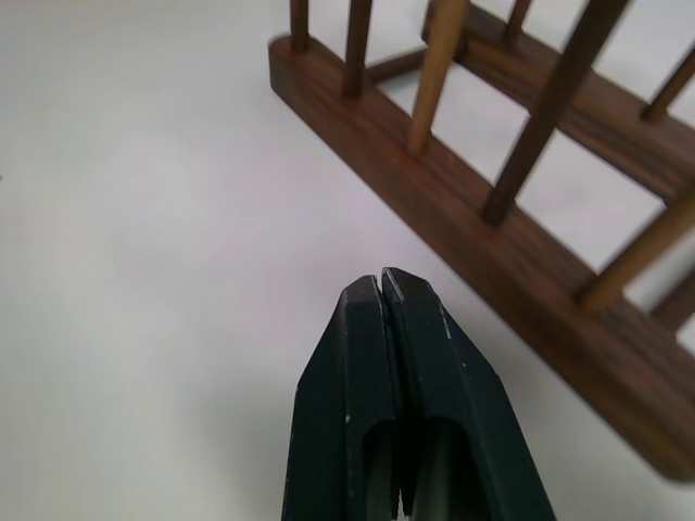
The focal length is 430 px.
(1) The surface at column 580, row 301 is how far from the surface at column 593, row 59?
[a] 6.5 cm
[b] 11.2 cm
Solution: a
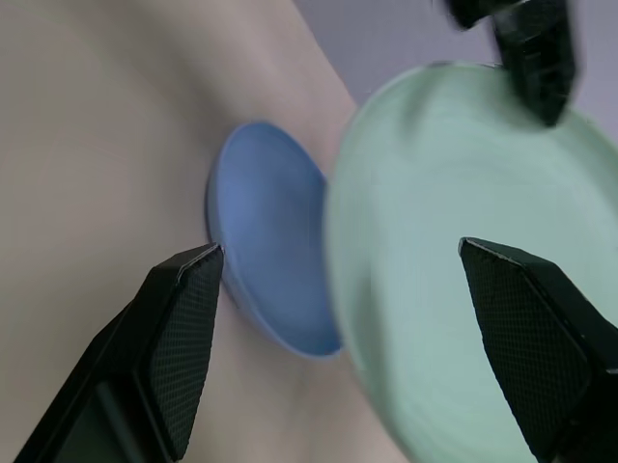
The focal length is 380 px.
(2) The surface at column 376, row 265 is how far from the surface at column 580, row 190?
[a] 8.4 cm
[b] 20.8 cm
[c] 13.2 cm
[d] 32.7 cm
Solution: c
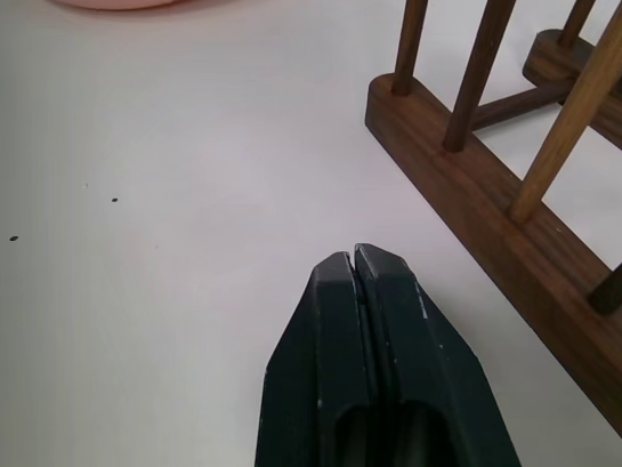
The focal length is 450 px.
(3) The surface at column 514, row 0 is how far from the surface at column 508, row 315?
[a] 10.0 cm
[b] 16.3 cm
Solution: a
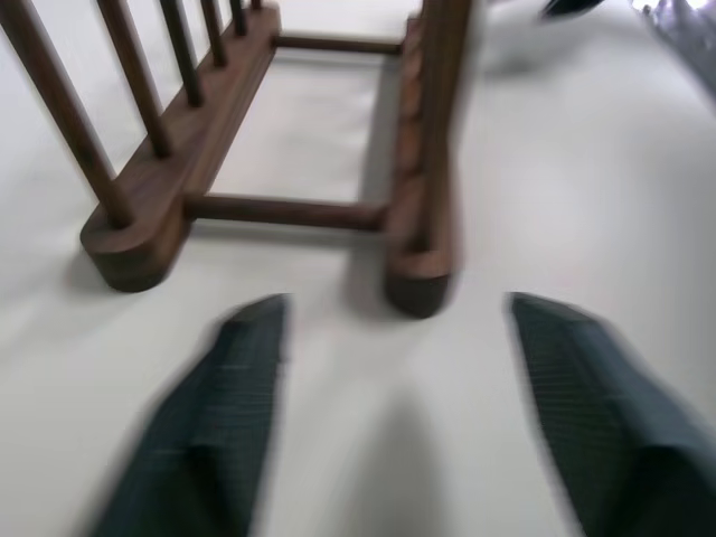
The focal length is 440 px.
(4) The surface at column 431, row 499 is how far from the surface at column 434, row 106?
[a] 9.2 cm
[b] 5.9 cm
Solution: a
